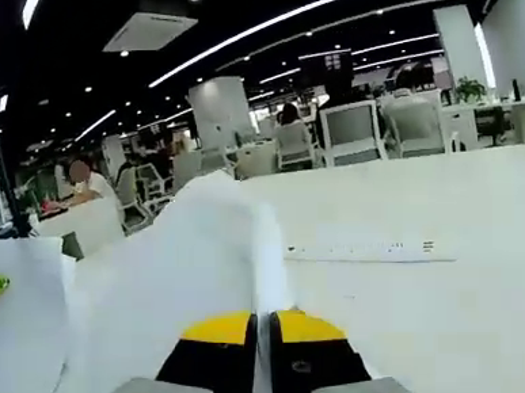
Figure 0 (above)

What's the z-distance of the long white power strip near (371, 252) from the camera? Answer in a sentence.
The long white power strip near (371, 252) sits about 0.35 metres away.

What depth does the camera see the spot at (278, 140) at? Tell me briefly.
Maybe 3.82 metres.

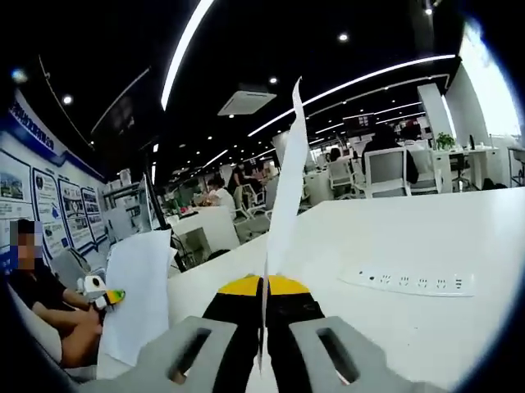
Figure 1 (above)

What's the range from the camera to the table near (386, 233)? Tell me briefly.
Close to 0.40 metres.

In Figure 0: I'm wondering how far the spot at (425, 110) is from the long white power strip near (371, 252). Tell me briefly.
Roughly 2.06 metres.

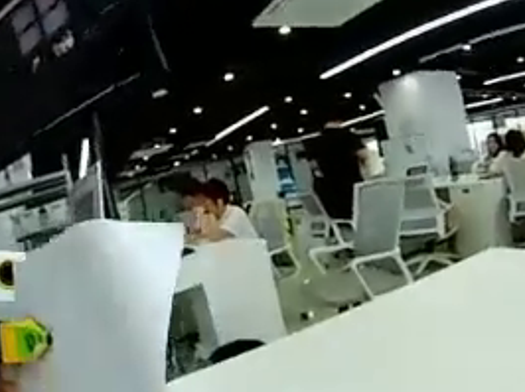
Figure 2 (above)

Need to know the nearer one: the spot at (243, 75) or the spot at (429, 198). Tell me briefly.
Going with the spot at (429, 198).

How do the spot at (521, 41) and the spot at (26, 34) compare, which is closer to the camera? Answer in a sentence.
The spot at (26, 34) is in front.

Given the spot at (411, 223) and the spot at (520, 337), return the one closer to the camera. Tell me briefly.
Should be the spot at (520, 337).

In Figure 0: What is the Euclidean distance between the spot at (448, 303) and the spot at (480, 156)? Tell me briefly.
Roughly 0.60 metres.

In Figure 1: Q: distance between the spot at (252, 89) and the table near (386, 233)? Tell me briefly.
~3.15 metres

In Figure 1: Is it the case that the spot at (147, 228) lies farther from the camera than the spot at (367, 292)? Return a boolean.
true

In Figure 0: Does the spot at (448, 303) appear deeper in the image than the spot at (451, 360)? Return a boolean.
true

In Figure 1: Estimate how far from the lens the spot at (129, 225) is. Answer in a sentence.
The spot at (129, 225) sits about 3.47 metres away.

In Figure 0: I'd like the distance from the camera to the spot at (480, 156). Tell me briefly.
Maybe 0.59 metres.

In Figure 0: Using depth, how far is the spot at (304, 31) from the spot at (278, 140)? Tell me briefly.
About 2.66 metres.

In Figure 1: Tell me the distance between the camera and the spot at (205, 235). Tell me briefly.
Depth: 1.98 metres.

